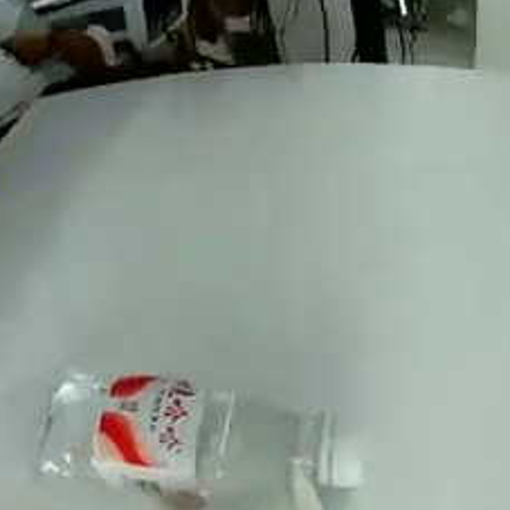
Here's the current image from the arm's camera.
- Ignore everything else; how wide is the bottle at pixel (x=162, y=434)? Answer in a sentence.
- The real-world width of the bottle at pixel (x=162, y=434) is close to 1.7 in.
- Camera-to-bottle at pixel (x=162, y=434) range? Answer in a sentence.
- In this image, the depth of the bottle at pixel (x=162, y=434) is roughly 7.5 in.
